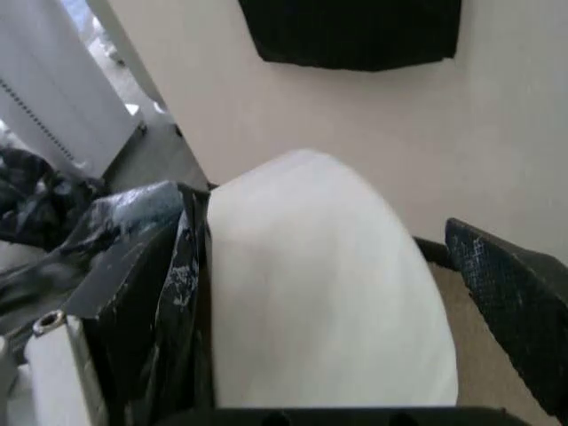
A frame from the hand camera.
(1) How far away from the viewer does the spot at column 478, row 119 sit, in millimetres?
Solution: 406
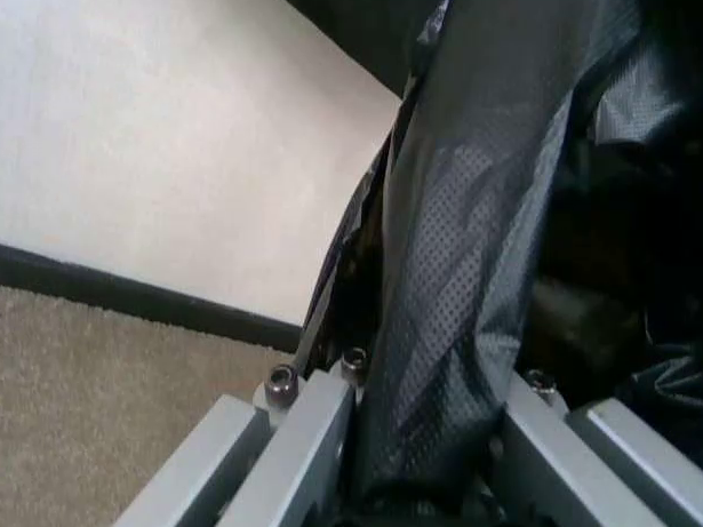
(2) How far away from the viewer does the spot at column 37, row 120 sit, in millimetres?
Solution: 343
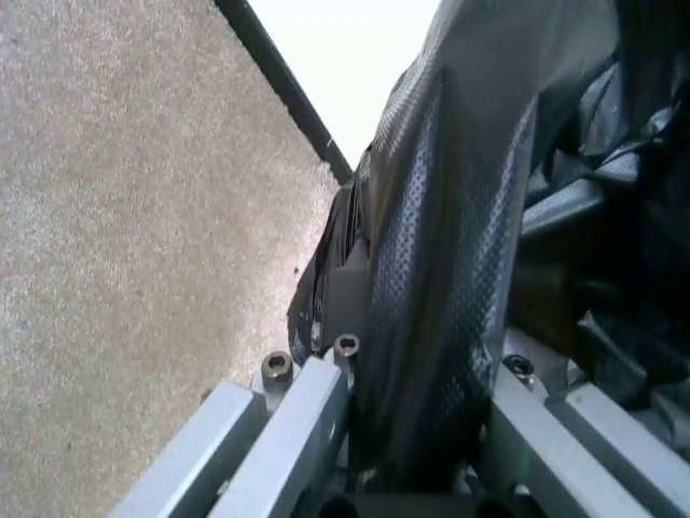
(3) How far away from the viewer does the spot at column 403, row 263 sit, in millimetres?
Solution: 78
